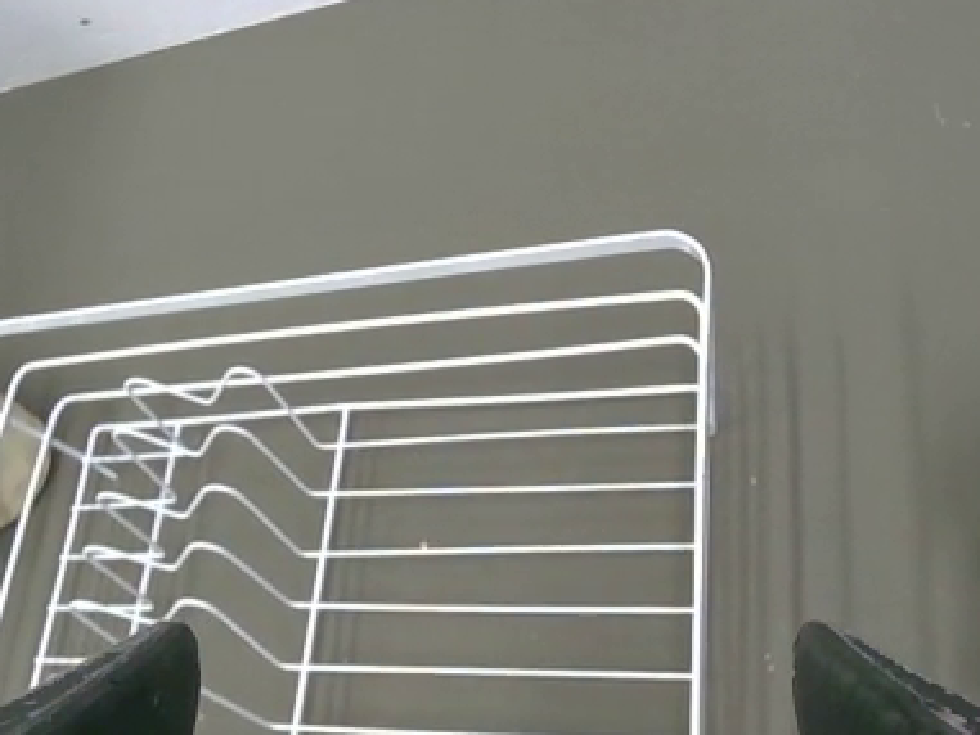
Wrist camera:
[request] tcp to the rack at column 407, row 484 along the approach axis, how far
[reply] Approx. 27 cm.
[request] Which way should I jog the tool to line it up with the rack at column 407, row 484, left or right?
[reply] The answer is left.
